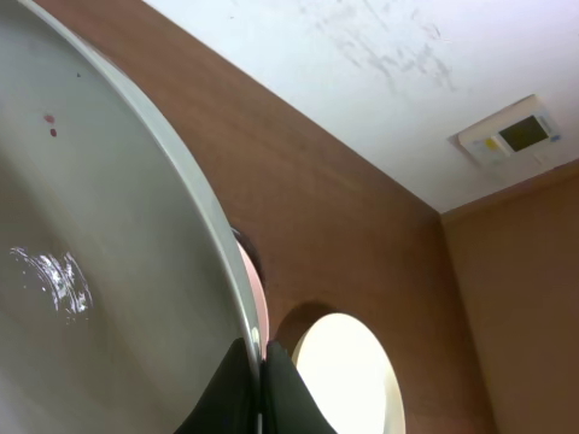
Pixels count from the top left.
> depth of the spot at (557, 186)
Close to 78.3 centimeters.
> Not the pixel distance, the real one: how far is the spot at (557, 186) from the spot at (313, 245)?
56.1 centimeters
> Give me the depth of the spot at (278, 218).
Maybe 47.5 centimeters.
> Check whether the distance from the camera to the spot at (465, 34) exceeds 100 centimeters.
no
